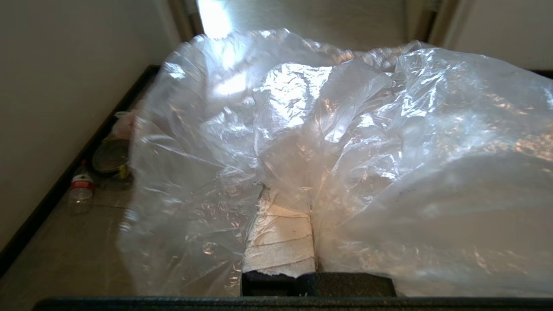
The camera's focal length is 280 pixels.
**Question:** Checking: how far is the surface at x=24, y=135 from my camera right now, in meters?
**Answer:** 0.842 meters

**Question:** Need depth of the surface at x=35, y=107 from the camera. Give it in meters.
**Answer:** 0.866 meters

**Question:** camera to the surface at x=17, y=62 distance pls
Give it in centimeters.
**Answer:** 81.1 centimeters

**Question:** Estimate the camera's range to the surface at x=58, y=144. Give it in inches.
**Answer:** 37.4 inches

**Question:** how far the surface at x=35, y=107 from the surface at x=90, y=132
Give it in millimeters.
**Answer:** 225 millimeters

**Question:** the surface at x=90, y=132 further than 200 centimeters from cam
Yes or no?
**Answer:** No

